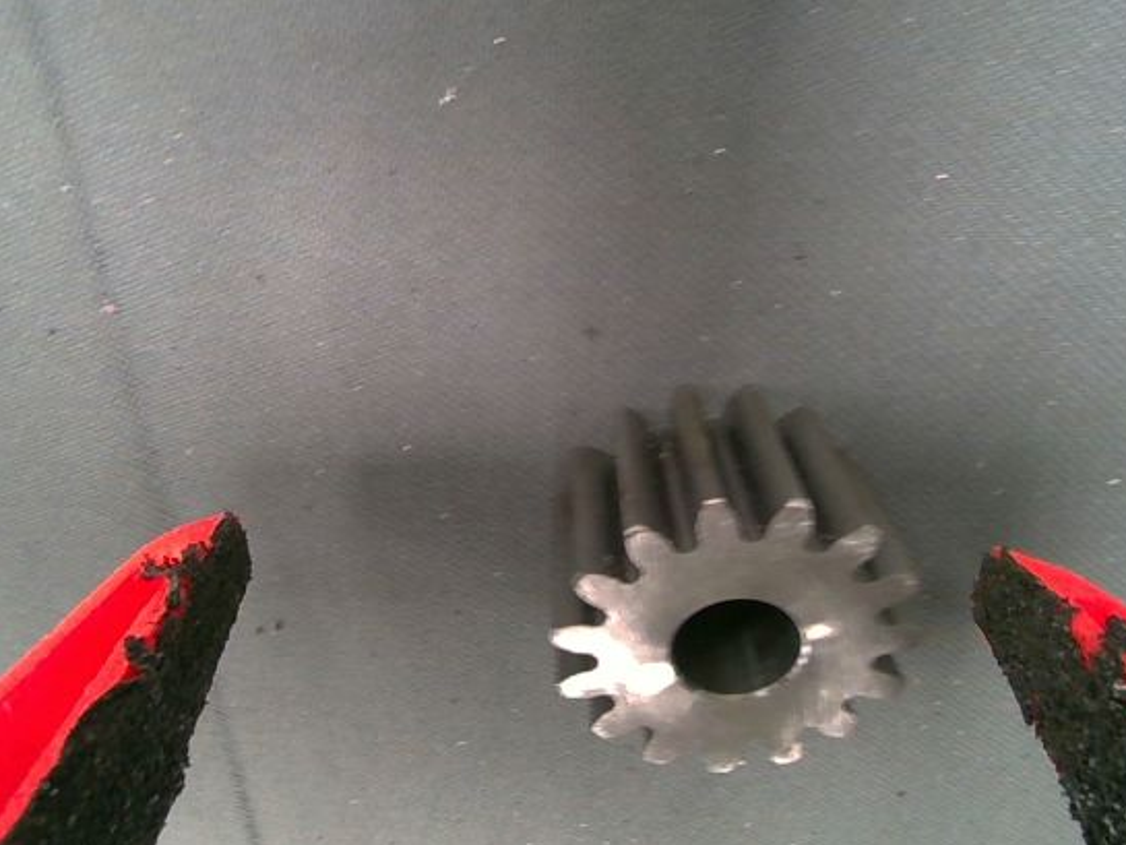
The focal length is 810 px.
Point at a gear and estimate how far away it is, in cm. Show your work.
Pixel: (734, 639)
Edges: (724, 770), (747, 390)
Size in pixels = √((747 - 724)² + (770 - 390)²) = 381 px
Actual size ≈ 4.6 cm
Depth = focal length · actual size / size in pixels = 810 · 4.6 / 381 = 9.8 cm
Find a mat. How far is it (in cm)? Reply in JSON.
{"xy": [488, 174], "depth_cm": 9.0}
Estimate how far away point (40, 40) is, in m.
0.084
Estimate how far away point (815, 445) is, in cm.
9.8
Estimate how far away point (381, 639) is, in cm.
12.2
